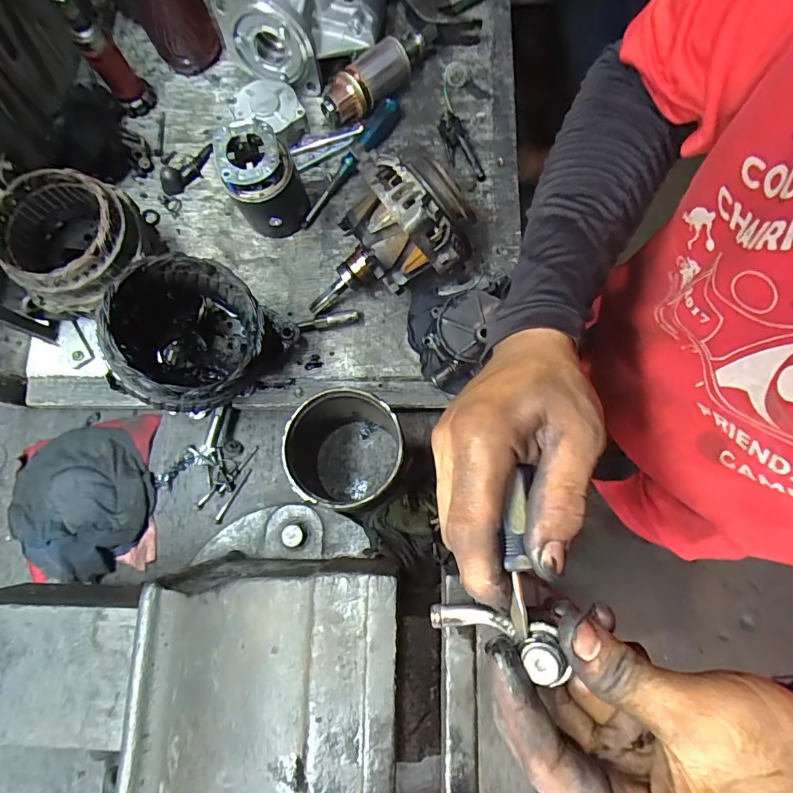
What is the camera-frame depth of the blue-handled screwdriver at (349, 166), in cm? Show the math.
Edge pixels: (400, 105), (302, 224)
True size parallel to the image plane ~ 18.8 cm
Size in pixels = sqrt((400 - 302)**2 + (224 - 105)**2) = 154 px
Focal length ~ 450 px
Depth = focal length * true size / size in pixels = 450 * 18.8 / 154 = 54.9 cm
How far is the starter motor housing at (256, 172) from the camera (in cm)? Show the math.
Edge pixels: (233, 122), (290, 236)
True size parallel to the image plane ~ 14.1 cm
Size in pixels = sqrt((290 - 233)**2 + (236 - 122)**2) = 127 px
Depth = focal length * true size / size in pixels = 450 * 14.1 / 127 = 50.0 cm
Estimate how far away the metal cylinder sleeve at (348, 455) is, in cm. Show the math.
Edge pixels: (344, 388), (344, 514)
True size parallel to the image plane ~ 13.0 cm
Size in pixels = 514 - 388 = 126 px
Depth = focal length * true size / size in pixels = 450 * 13.0 / 126 = 46.4 cm
